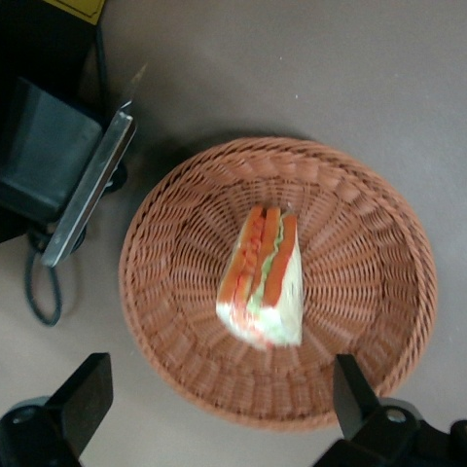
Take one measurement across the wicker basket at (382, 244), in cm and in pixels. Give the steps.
Physical size ≈ 29.0 cm
Edges: (143, 352), (412, 211)
Size in the image = sqrt((412 - 143)^2 + (352 - 211)^2) = 304 px
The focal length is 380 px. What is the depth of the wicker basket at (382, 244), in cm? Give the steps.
Depth = focal length * physical size / size in the image = 380 * 29.0 / 304 = 36.2 cm
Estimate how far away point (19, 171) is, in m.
0.323
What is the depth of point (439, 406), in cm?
42.0
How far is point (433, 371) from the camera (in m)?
0.408
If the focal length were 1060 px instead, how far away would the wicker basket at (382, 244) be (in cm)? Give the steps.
Depth = focal length * physical size / size in the image = 1060 * 29.0 / 304 = 101.1 cm
